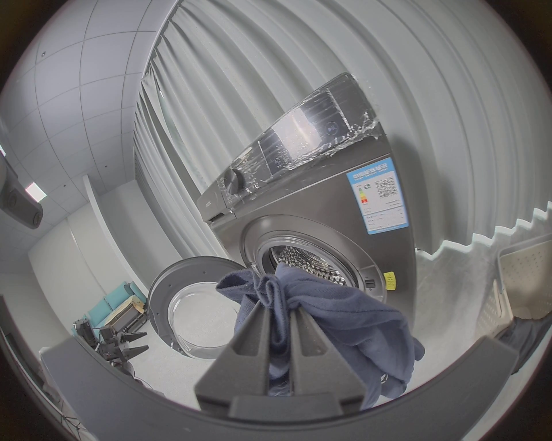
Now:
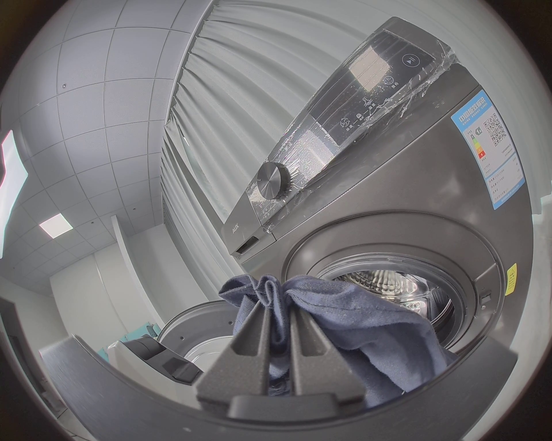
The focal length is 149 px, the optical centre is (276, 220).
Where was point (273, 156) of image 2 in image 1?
[235, 164]
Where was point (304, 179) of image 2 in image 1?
[252, 187]
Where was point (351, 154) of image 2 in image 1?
[279, 180]
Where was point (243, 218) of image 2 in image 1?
[214, 198]
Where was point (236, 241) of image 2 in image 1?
[208, 213]
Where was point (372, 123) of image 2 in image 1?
[292, 168]
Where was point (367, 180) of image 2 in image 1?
[288, 197]
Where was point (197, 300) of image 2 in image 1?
[170, 256]
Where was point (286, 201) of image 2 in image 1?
[242, 197]
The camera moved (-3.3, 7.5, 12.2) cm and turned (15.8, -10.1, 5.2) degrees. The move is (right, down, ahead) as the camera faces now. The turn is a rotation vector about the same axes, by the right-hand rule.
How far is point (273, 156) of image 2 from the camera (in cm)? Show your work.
Match in image 1: (235, 164)
Lens distortion: small
Corrected for the turn = (235, 164) rotated by (-15.8, 10.1, -5.2) degrees = (261, 211)
Parallax in y = 211 - 156 = 55 px
Pixels from centre = 211 - 220 = -9 px
Depth = (focal length × move down - pixels from centre × move ahead) / parallax = (149 × 7.5 - (-9) × 12.2) / 55 = (1117.5 - (-109.8)) / 55 = 1227.3 / 55 = 22.3 cm
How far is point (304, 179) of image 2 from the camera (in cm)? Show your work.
Match in image 1: (252, 187)
Lens distortion: small
Corrected for the turn = (252, 187) rotated by (-15.8, 10.1, -5.2) degrees = (278, 230)
Parallax in y = 230 - 179 = 51 px
Pixels from centre = 230 - 220 = 10 px
Depth = (focal length × move down - pixels from centre × move ahead) / parallax = (149 × 7.5 - 10 × 12.2) / 51 = (1117.5 - 122) / 51 = 995.5 / 51 = 19.5 cm
